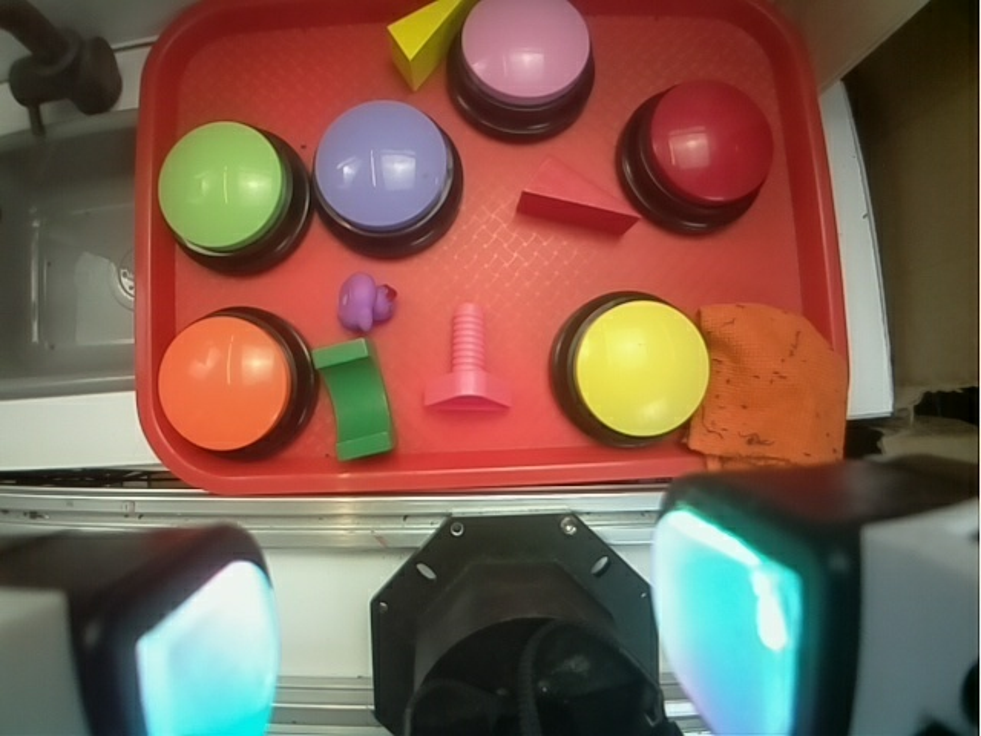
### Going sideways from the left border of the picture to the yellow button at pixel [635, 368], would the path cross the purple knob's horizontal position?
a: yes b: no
a

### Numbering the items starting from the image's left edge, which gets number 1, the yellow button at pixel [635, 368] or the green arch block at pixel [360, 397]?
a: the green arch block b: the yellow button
a

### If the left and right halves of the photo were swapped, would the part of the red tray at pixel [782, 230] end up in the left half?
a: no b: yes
b

